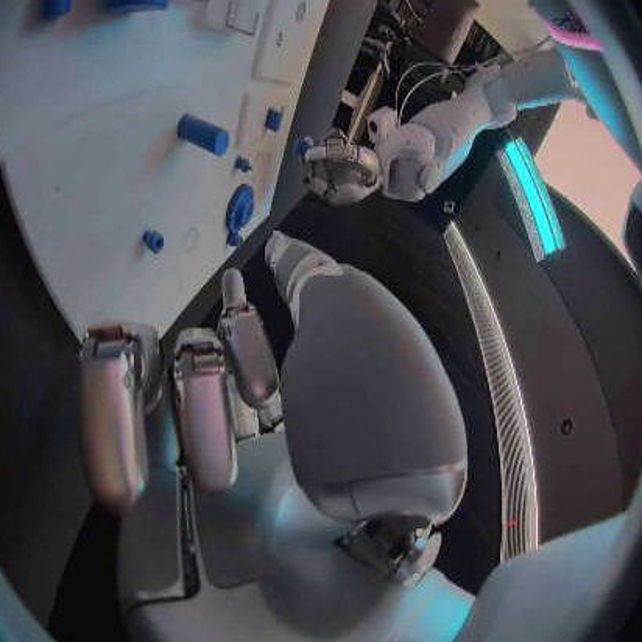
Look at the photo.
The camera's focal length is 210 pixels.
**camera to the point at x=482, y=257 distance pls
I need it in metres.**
Roughly 1.983 m.

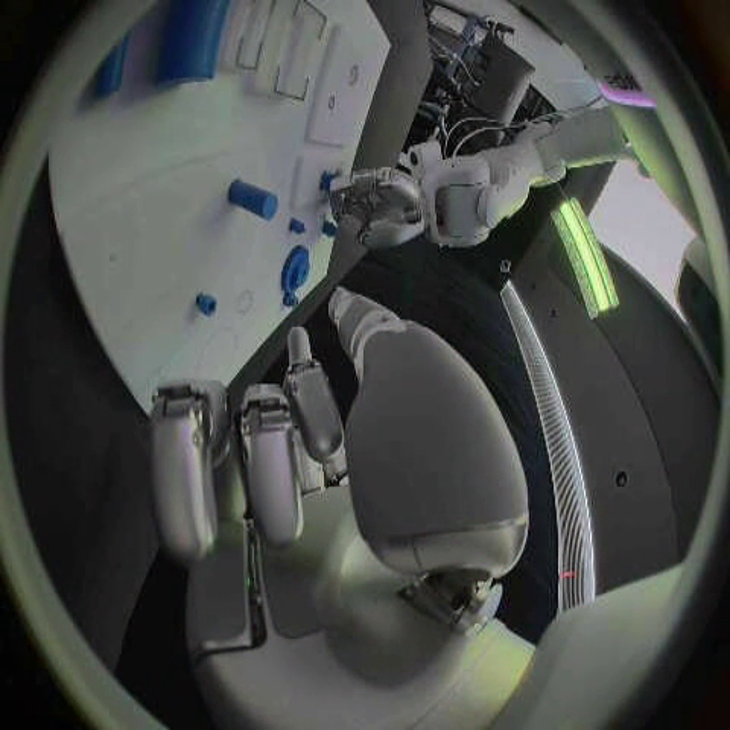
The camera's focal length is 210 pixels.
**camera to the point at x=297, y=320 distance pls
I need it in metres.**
Roughly 0.409 m.

